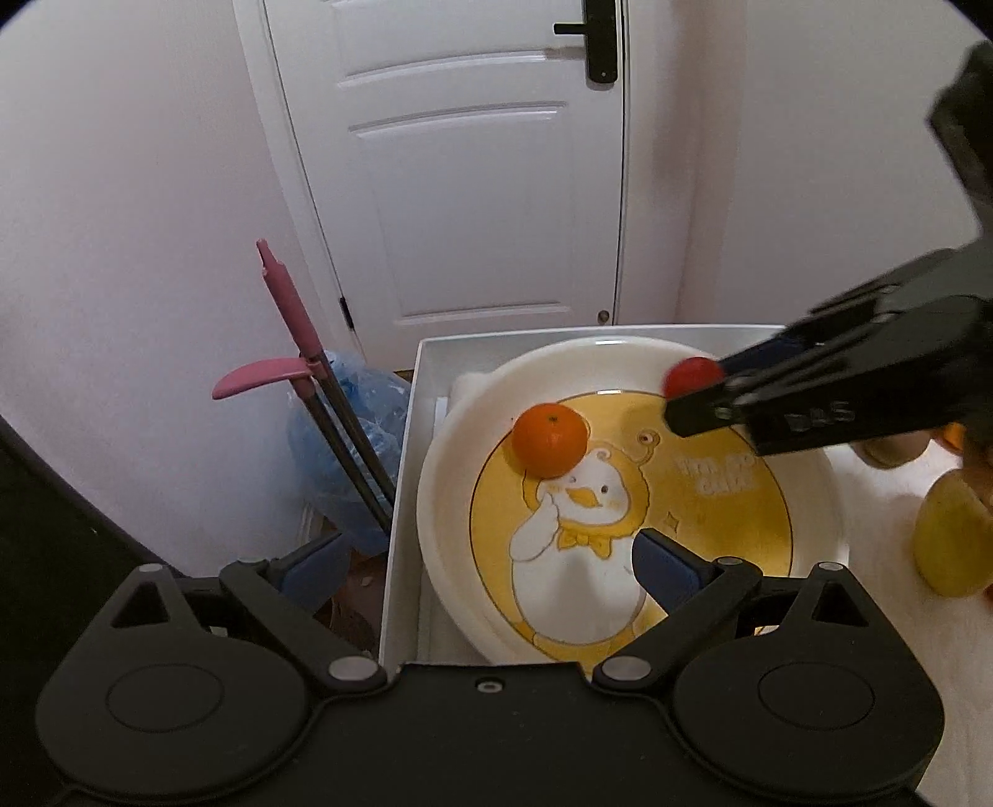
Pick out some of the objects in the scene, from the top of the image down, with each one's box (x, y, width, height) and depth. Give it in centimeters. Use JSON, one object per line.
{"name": "white door", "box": [266, 0, 357, 369], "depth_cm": 91.8}
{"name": "pink handled tool", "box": [256, 239, 139, 267], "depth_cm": 31.9}
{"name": "yellow duck plate", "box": [418, 338, 429, 334], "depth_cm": 19.6}
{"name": "blue plastic bag", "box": [288, 351, 122, 205], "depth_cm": 79.4}
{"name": "pink handled tool", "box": [212, 358, 179, 178], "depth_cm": 38.7}
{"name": "brown round fruit", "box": [511, 404, 77, 75], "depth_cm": 21.0}

